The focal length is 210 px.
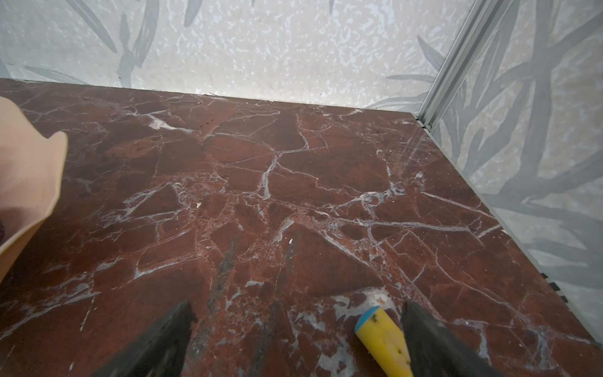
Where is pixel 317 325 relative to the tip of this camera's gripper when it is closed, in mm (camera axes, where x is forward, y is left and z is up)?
(65, -19, -44)

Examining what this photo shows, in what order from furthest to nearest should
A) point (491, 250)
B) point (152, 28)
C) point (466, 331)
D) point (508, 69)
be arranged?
1. point (152, 28)
2. point (508, 69)
3. point (491, 250)
4. point (466, 331)

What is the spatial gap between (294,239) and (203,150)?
16.8 centimetres

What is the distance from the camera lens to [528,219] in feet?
0.935

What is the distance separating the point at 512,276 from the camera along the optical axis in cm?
20.3

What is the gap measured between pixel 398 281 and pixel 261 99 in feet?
1.242

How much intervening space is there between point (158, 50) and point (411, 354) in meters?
0.493

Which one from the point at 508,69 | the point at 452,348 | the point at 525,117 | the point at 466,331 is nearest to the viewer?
the point at 452,348

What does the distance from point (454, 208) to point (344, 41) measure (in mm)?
308

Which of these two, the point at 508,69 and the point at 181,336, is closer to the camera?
the point at 181,336

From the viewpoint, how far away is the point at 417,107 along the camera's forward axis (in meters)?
0.451

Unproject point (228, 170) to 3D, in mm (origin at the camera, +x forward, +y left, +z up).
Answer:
(259, 80, 22)

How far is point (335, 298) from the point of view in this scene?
173 millimetres

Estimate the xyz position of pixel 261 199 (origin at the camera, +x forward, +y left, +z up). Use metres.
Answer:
(0.234, 0.036, -0.010)

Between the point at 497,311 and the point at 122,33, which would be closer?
the point at 497,311

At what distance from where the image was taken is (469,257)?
212 mm

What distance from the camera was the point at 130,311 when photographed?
15.3cm

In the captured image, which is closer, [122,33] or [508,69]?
[508,69]

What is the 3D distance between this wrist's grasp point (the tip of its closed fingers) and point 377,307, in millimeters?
86

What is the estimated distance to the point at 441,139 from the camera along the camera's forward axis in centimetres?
43.7

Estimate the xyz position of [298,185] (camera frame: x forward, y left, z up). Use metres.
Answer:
(0.254, -0.005, 0.005)

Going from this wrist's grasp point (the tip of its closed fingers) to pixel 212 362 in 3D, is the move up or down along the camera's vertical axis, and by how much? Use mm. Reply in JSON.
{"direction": "down", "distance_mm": 55}

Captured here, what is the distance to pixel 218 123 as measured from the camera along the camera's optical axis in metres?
0.324

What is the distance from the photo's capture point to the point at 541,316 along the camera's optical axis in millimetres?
181

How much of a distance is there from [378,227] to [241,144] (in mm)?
202

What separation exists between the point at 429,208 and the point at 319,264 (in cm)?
15.7

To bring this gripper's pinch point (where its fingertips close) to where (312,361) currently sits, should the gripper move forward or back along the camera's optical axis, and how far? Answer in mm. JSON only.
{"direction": "forward", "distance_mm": 50}
